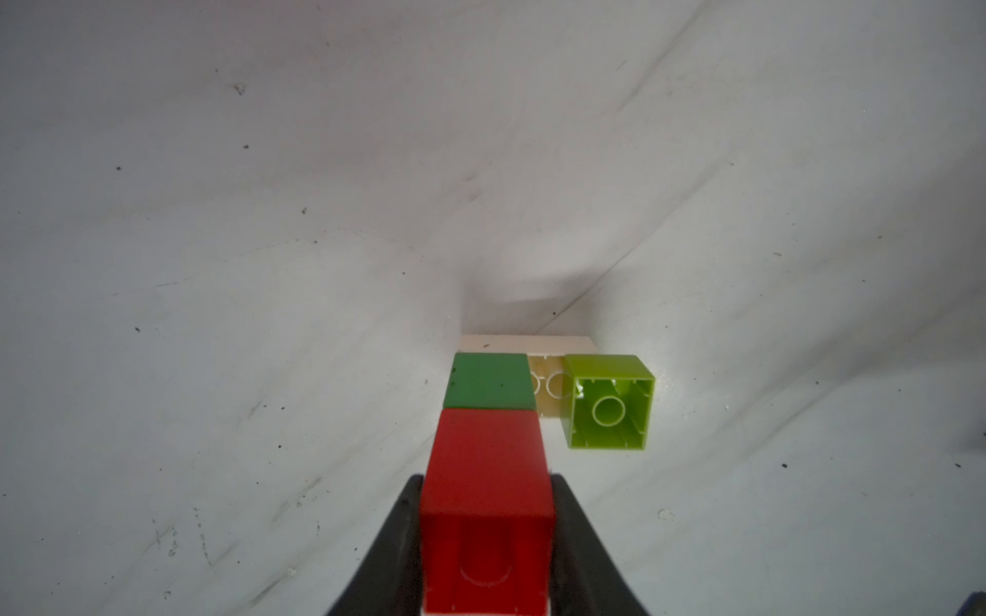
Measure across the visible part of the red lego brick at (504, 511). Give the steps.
Real span ~ 2.8 cm
Opposite edges: (420, 509), (554, 513)
Span in the image = sqrt((554 - 420)**2 + (513 - 509)**2) = 134 px
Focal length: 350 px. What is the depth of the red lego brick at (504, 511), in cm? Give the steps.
Depth = focal length * real span / span in the image = 350 * 2.8 / 134 = 7.3 cm
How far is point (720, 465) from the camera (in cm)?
18.7
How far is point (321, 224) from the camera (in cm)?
15.9
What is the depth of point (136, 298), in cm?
17.1
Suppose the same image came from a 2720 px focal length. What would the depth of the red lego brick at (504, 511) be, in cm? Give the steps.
Depth = focal length * real span / span in the image = 2720 * 2.8 / 134 = 56.8 cm
